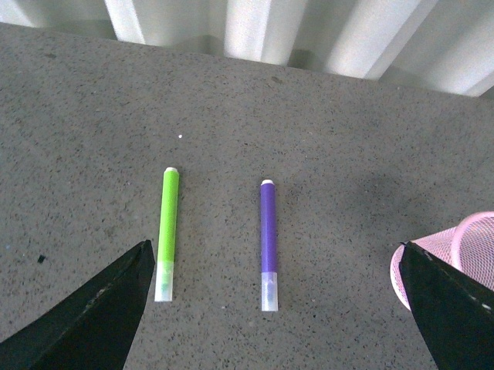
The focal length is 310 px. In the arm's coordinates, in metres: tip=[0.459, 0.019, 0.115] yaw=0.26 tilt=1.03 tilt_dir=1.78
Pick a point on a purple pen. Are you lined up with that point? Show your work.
Purple pen: pixel (268, 196)
Going straight down, the gripper lands at: (232, 320)
Gap right in the picture ≈ 0.033 m
Gap up in the picture ≈ 0.120 m
Picture right, in the arm's axes = (cos(yaw), sin(yaw)) = (cos(0.26), sin(0.26)) = (0.966, 0.257)
Picture up, in the arm's axes = (-sin(yaw), cos(yaw)) = (-0.257, 0.966)
Move = gap right × picture right + gap up × picture up = 0.033 × (0.966, 0.257) + 0.120 × (-0.257, 0.966) = (0.001, 0.124) m
New position = tip + move = (0.459, 0.019) + (0.001, 0.124) = (0.460, 0.143) m
Distance to move = √(0.001² + 0.124²) = 0.124 m
Lined up (within 0.02 m)? 0.124 ≥ 0.02, so no
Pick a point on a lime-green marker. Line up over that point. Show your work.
Lime-green marker: pixel (164, 292)
Going straight down, the gripper lands at: (232, 320)
Gap right in the picture ≈ -0.063 m
Gap up in the picture ≈ 0.021 m
Picture right, in the arm's axes = (cos(yaw), sin(yaw)) = (cos(0.26), sin(0.26)) = (0.966, 0.257)
Picture up, in the arm's axes = (-sin(yaw), cos(yaw)) = (-0.257, 0.966)
Move = gap right × picture right + gap up × picture up = -0.063 × (0.966, 0.257) + 0.021 × (-0.257, 0.966) = (-0.066, 0.004) m
New position = tip + move = (0.459, 0.019) + (-0.066, 0.004) = (0.393, 0.023) m
Distance to move = √((-0.066)² + 0.004²) = 0.066 m
Lined up before moving (within 0.02 m)? 0.066 ≥ 0.02, so no
